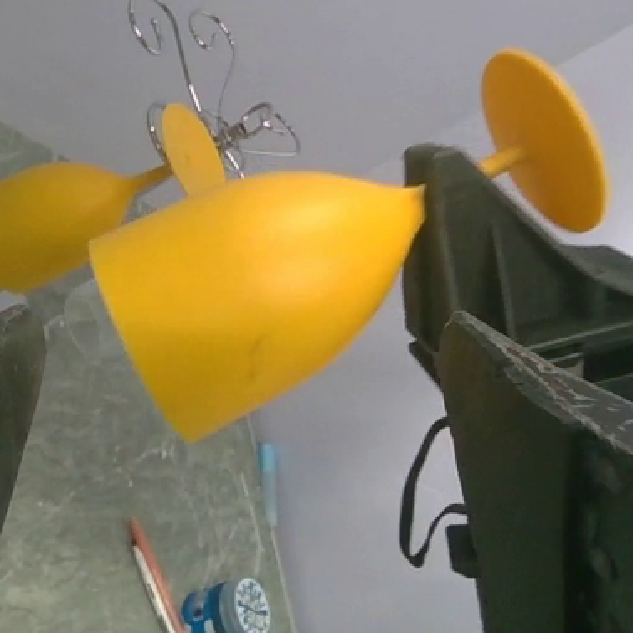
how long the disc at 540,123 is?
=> 6.9 cm
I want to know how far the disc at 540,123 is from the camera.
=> 24.9 cm
